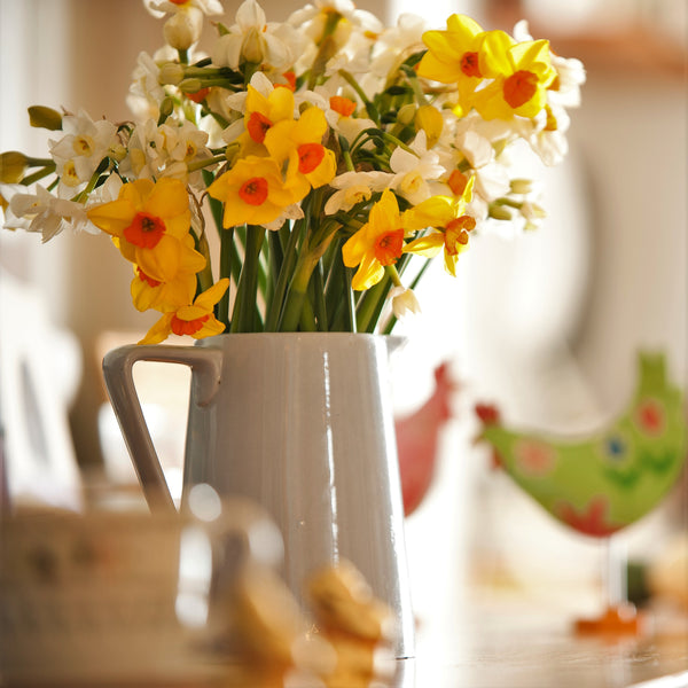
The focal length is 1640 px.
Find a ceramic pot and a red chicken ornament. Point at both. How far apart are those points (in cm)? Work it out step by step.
Ceramic pot: pixel (289, 445), depth ≈ 84.5 cm
Red chicken ornament: pixel (423, 440), depth ≈ 114.3 cm
Offset in the image plane ≈ 8.5 cm
Depth offset = 114.3 - 84.5 = 29.8 cm
Distance = √(offset in the image plane² + depth offset²) = √(8.5² + 29.8²) = 31.0 cm
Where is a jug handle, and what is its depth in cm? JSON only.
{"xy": [134, 411], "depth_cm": 84.4}
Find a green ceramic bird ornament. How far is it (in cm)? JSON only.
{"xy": [602, 458], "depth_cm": 117.8}
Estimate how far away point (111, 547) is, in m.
0.64
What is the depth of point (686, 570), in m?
1.52
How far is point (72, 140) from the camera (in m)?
0.85
